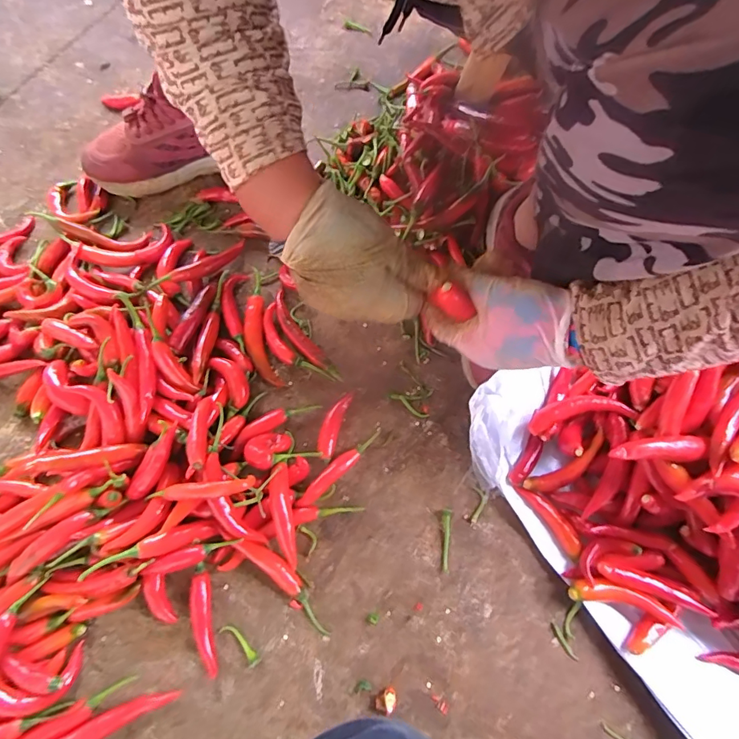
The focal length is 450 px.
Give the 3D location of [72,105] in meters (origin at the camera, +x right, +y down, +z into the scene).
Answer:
(-0.429, -0.381, 0.649)

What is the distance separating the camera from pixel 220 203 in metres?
0.579

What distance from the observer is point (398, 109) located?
1.980 ft

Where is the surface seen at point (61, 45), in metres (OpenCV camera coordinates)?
(-0.465, -0.489, 0.679)

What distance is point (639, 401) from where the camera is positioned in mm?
422

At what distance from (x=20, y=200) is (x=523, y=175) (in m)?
0.634

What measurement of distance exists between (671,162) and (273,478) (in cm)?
37.6

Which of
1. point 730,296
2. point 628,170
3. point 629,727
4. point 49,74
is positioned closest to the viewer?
point 628,170

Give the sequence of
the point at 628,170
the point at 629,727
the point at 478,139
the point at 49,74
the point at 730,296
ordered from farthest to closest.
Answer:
the point at 49,74, the point at 478,139, the point at 629,727, the point at 730,296, the point at 628,170

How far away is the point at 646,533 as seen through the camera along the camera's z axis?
15.79 inches

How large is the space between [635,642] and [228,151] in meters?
0.498

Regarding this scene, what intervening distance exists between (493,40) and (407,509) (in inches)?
15.55

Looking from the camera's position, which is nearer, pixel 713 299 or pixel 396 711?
pixel 713 299

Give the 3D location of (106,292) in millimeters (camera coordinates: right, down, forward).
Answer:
(-303, -89, 520)

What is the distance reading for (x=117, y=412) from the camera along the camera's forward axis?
441mm

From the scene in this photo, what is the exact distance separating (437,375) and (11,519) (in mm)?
438

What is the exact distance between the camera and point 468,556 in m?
0.431

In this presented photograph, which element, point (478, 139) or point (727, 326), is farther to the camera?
point (478, 139)

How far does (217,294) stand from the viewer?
50.7 centimetres

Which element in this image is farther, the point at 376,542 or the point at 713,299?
the point at 376,542

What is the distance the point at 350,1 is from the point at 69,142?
0.475 meters

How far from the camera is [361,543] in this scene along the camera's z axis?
1.436 ft

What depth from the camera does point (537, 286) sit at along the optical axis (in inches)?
12.26
